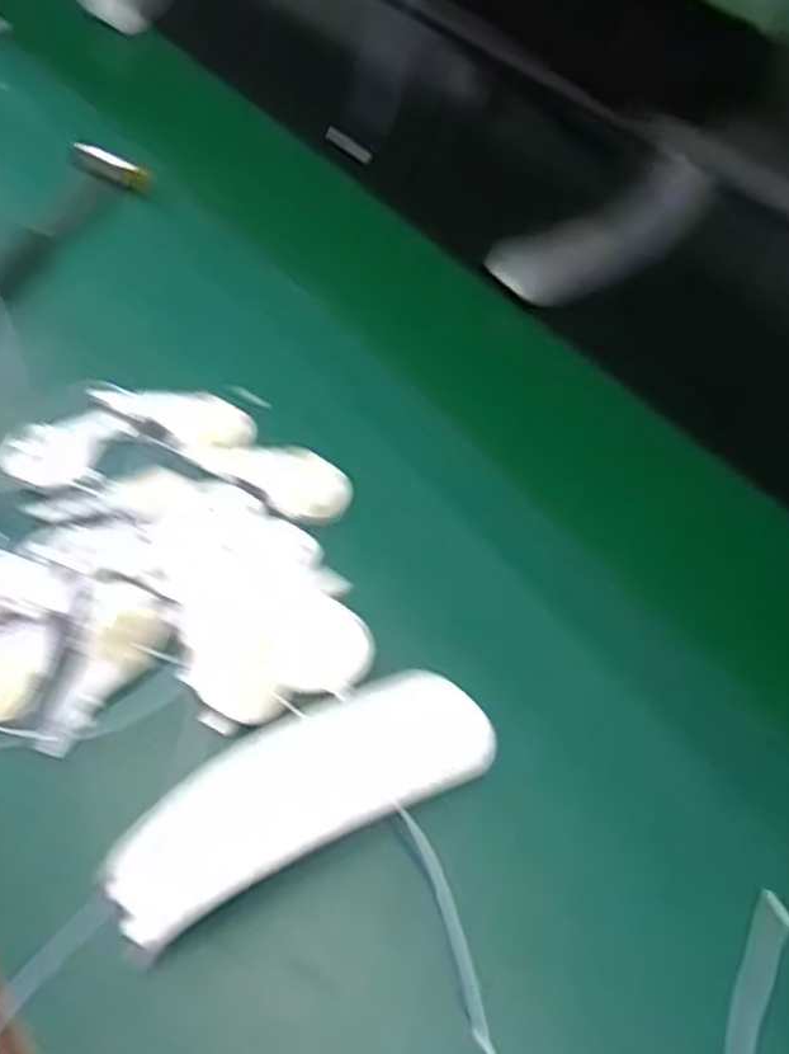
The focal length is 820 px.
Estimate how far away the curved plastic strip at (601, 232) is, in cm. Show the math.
Opposite edges: (507, 290), (711, 177)
Physical span ≈ 19.3 cm
Apparent span = √((711 - 507)² + (290 - 177)²) = 233 px
Depth = focal length × physical span / apparent span = 820 × 19.3 / 233 = 67.9 cm
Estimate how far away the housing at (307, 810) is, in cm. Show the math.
Opposite edges: (107, 897), (470, 696)
Physical span ≈ 20.3 cm
Apparent span = √((470 - 107)² + (897 - 696)²) = 415 px
Depth = focal length × physical span / apparent span = 820 × 20.3 / 415 = 40.1 cm
